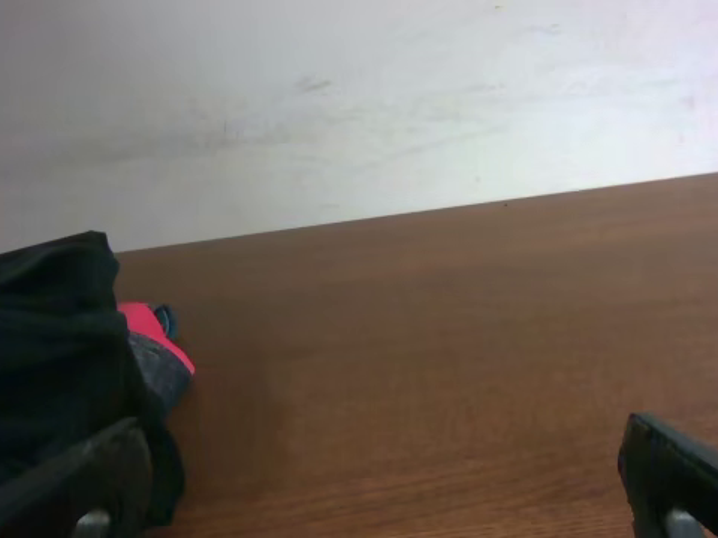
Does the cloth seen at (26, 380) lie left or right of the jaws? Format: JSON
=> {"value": "left"}
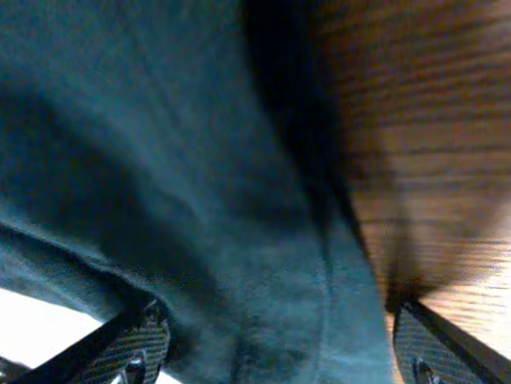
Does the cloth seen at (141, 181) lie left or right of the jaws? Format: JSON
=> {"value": "left"}
